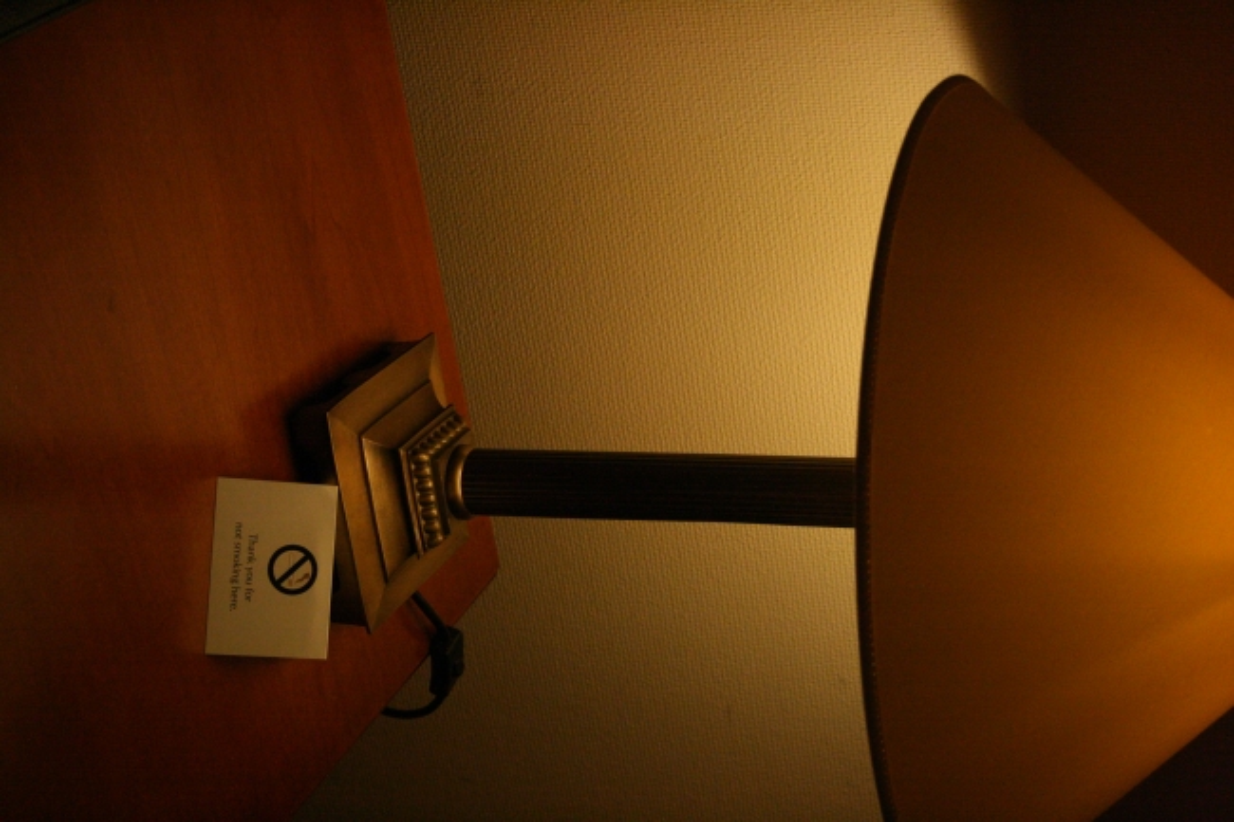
A gripper closing on the lamp arm at (654, 488) needs an opening of about 0.036 metres.
Tip to tip, the lamp base at (384, 481) measures about 0.163 metres.
The estimated depth of the lamp base at (384, 481) from the camera is 0.598 metres.
Looking through the camera, the white sign card at (272, 570) is about 0.544 metres away.
In real life, the white sign card at (272, 570) is about 0.089 metres long.
